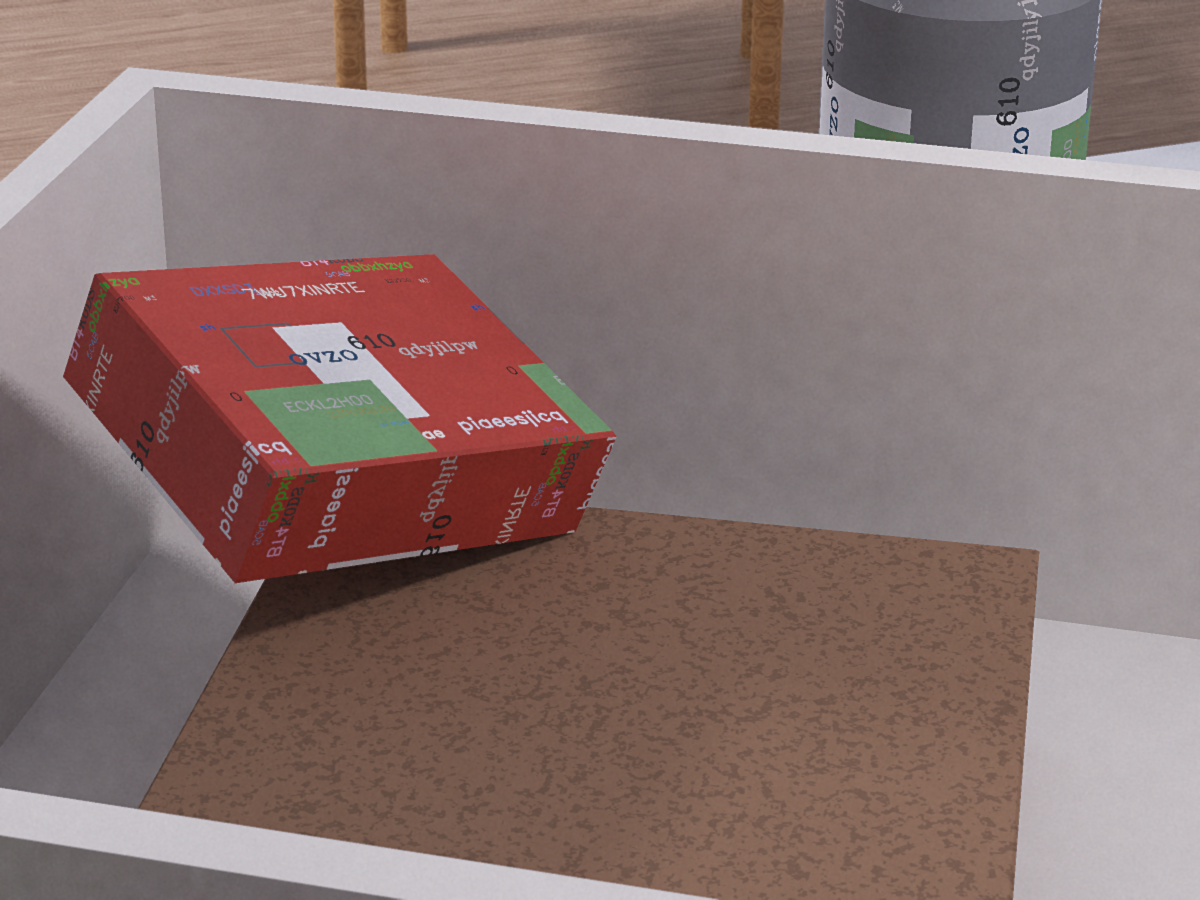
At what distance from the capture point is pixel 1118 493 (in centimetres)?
65.7

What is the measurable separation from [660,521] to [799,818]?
0.11 meters

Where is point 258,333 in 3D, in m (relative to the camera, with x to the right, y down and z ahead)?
(-0.072, -0.024, 0.579)

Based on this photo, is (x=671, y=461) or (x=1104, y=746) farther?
(x=671, y=461)

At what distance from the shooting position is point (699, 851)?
20.04 inches

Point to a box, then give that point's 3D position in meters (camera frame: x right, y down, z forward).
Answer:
(333, 411), at (-0.055, -0.008, 0.564)

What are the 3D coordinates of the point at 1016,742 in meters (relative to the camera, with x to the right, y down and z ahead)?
(0.082, 0.057, 0.541)

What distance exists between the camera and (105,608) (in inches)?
26.69

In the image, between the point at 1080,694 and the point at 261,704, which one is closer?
the point at 261,704

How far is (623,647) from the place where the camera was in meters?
0.57

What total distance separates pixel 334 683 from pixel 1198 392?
0.22 metres

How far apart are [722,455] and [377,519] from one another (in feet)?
0.45

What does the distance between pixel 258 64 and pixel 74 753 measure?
231.0 centimetres

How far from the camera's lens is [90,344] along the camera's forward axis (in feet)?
1.90

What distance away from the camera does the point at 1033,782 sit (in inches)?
24.28

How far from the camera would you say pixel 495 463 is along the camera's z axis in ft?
1.90

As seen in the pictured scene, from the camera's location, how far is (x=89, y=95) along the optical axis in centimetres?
279.1

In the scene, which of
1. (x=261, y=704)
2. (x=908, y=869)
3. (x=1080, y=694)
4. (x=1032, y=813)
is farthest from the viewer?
(x=1080, y=694)
